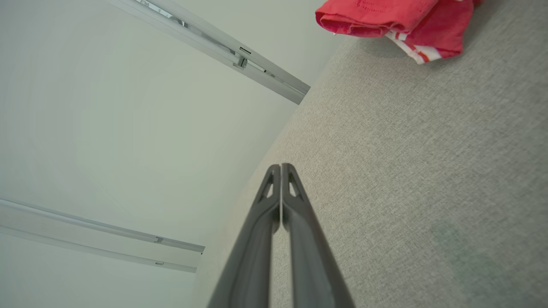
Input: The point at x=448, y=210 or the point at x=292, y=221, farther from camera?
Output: point at x=448, y=210
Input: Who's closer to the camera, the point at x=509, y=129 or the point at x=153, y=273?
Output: point at x=509, y=129
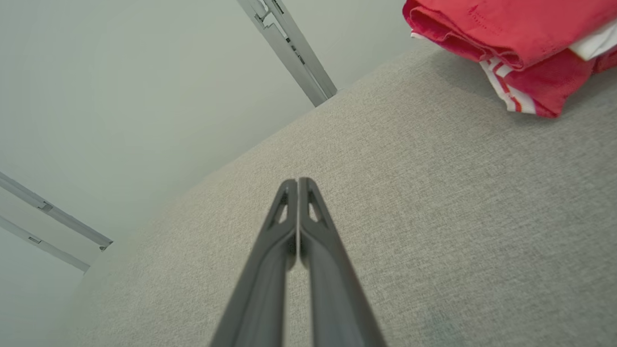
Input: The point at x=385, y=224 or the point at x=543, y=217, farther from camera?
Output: point at x=385, y=224
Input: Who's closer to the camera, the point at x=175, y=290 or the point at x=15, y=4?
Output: point at x=175, y=290
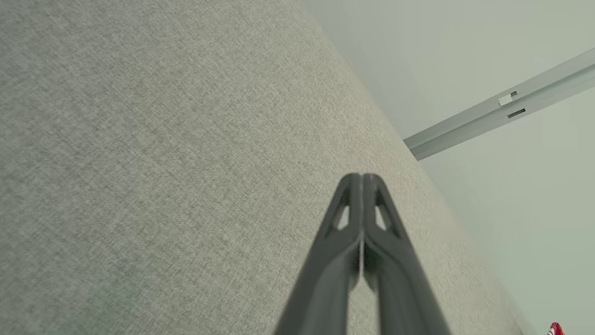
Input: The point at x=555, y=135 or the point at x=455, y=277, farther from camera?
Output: point at x=555, y=135
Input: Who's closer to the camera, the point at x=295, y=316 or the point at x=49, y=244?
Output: point at x=295, y=316
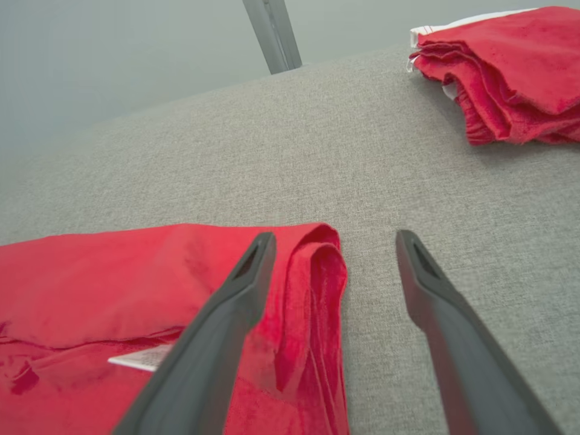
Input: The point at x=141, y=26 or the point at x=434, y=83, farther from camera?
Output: point at x=141, y=26
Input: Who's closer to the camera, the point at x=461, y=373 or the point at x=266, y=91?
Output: point at x=461, y=373
